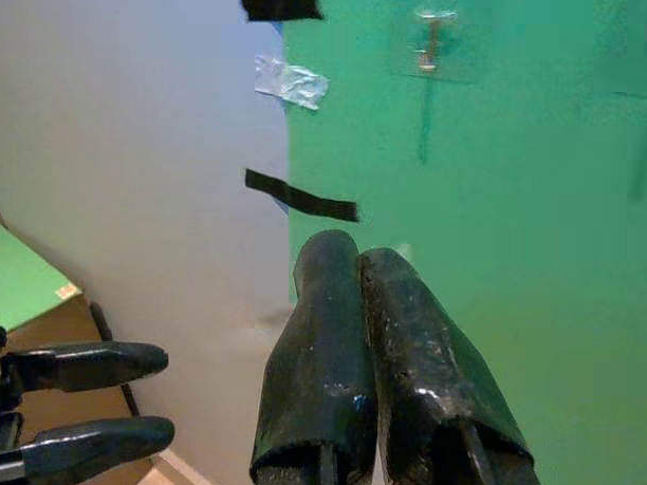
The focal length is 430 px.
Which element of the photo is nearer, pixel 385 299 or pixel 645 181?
pixel 385 299

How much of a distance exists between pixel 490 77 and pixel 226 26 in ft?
0.72

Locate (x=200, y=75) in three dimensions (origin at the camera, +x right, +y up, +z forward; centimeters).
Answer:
(-11.3, 15.3, 39.1)

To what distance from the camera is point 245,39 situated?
343 millimetres

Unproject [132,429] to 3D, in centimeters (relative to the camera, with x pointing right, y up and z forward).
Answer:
(-8.9, -8.7, 19.8)

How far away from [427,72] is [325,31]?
8.3 centimetres

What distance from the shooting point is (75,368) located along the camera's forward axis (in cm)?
22.8

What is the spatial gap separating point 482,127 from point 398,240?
0.10 m

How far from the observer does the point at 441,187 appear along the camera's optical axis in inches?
11.44

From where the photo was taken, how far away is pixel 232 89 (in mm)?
373

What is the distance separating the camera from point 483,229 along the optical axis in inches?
11.14

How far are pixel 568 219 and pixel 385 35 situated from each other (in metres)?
0.16

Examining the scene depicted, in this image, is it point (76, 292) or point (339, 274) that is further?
point (76, 292)

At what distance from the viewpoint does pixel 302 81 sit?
0.33 meters

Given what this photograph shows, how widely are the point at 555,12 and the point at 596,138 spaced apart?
69mm

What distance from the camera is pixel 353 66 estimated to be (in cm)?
29.6

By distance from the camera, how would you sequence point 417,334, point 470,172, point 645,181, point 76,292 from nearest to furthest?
point 417,334 < point 645,181 < point 470,172 < point 76,292

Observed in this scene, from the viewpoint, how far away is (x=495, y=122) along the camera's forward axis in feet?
0.83

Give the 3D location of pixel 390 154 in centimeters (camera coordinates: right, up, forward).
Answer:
(4.8, 6.3, 30.5)

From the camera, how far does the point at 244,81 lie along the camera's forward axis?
361mm

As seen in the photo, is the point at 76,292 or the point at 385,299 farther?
the point at 76,292

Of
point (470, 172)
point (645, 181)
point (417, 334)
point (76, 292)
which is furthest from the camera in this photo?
point (76, 292)

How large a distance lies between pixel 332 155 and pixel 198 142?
0.17m
